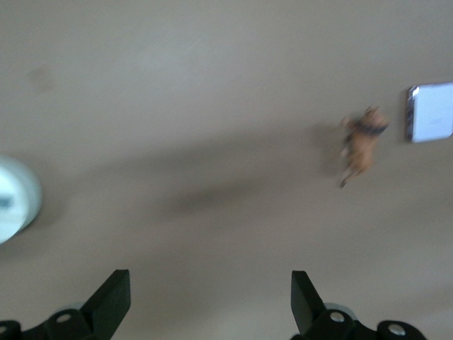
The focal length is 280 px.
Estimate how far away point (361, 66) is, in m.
0.412
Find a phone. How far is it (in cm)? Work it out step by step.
Location: (432, 113)
Endpoints: (428, 84), (428, 141)
Size in the image = 141 - 84 = 57 px
True size ≈ 9.1 cm
Distance from the camera = focal length · true size / size in the image = 280 · 9.1 / 57 = 44.7 cm
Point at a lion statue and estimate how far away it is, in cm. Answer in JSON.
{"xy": [363, 142], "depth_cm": 40.1}
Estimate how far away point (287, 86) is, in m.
0.406
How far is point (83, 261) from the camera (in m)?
0.432
